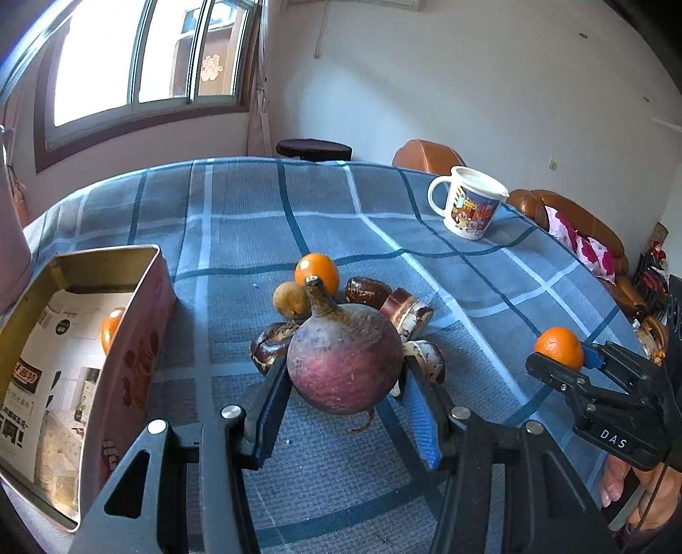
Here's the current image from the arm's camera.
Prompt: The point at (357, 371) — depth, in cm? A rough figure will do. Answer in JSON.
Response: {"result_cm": 9}

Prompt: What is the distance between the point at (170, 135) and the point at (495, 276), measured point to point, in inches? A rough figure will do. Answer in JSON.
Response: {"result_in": 66}

